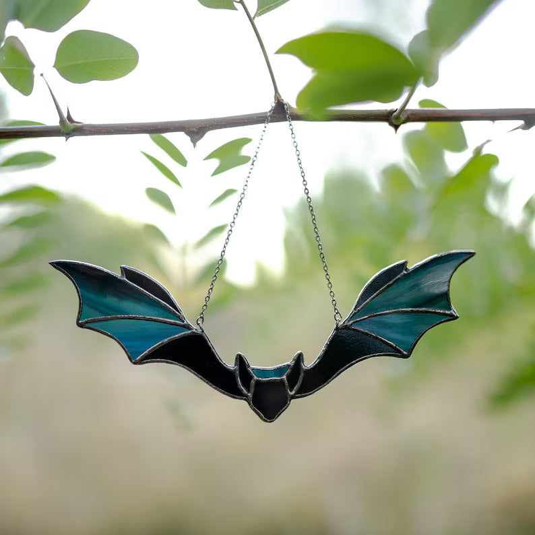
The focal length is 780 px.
Grasp planning: width of the green leaf near column 350, row 69? [centimetres] Answer: roughly 2.8 centimeters
Next: overall length of the teal glass panel near column 113, row 295. [centimetres] Answer: roughly 7.4 centimeters
If you measured the green leaf near column 350, row 69 with a tape, what would you get along its longest side? [centimetres] Answer: roughly 5.5 centimeters
Please estimate how far the green leaf near column 350, row 69 lies from the bat suncatcher body near column 293, row 379. [centimetres] Answer: roughly 21.1 centimeters
The green leaf near column 350, row 69 is how far from the camera? [centimetres] Answer: roughly 30.0 centimeters
Could you estimate how far the bat suncatcher body near column 293, row 379 is from the camera? [centimetres] Answer: roughly 45.6 centimeters
